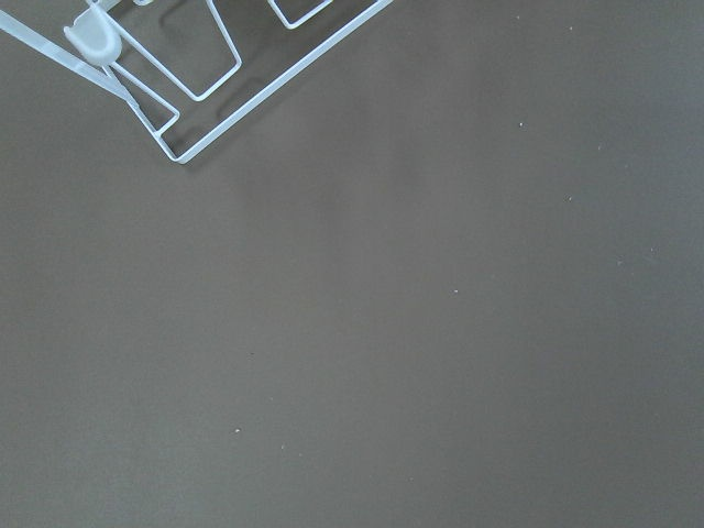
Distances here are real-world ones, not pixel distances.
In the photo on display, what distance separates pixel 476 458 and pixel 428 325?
0.360 ft

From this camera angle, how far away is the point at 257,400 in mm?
400

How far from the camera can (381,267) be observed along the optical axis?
389 millimetres

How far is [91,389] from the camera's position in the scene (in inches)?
16.01

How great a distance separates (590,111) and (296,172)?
0.221 m

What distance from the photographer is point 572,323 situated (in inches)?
15.10

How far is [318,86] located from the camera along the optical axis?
0.383 m

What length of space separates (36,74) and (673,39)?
47.8 cm

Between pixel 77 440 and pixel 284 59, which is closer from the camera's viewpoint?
pixel 284 59

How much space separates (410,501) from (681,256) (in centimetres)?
27.5

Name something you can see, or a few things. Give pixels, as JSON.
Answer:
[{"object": "white wire rack", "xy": [186, 88]}]

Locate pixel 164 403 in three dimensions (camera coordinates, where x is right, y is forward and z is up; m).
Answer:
(-0.148, 0.404, -0.108)

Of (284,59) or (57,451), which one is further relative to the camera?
(57,451)

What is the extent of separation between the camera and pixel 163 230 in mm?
396

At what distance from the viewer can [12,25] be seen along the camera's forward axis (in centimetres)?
26.7

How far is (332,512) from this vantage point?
1.320 ft

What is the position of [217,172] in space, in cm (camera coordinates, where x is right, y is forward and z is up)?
(-10.3, 39.1, 7.3)
